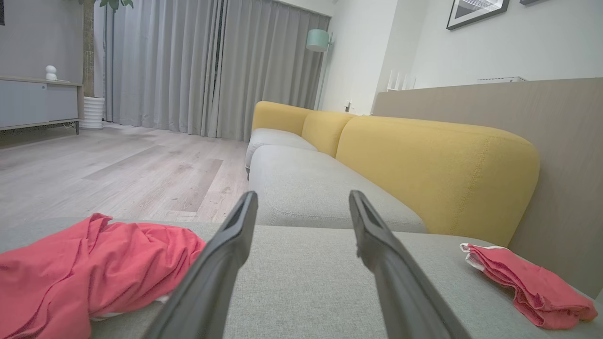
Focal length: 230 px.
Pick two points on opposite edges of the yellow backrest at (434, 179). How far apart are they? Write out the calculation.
Actual size: about 40.2 cm
Edge pixels: (426, 226), (445, 123)
Size in the image = sqrt((445 - 426)^2 + (226 - 123)^2) = 105 px
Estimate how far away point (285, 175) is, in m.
0.88
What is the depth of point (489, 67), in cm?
126.1
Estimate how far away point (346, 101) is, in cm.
243.9
